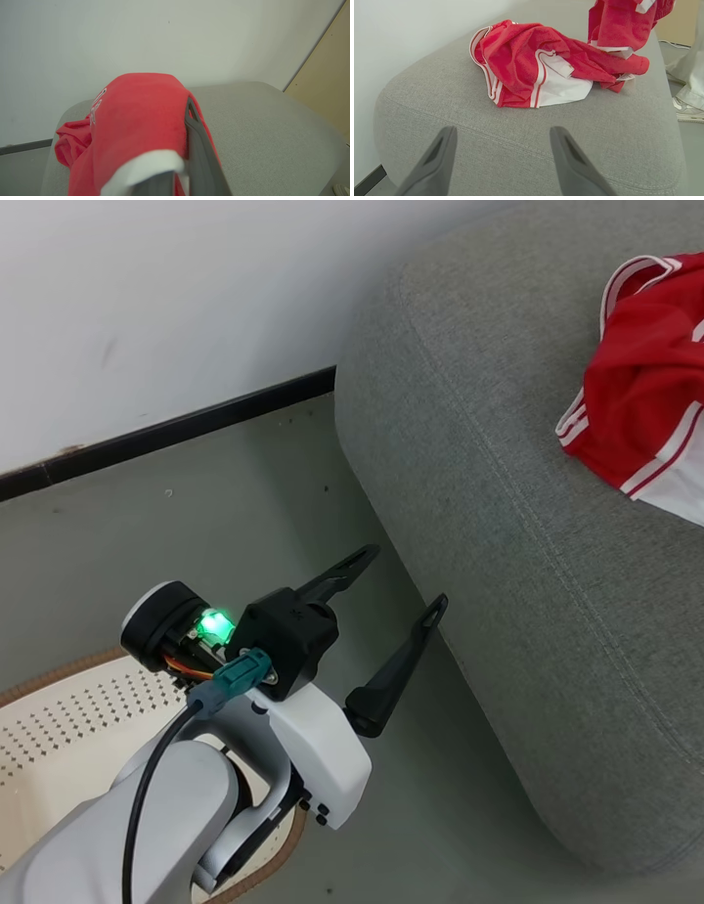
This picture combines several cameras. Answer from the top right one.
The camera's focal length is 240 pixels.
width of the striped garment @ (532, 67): 11.3 cm
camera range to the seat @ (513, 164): 35.5 cm
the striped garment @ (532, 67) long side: 31.0 cm
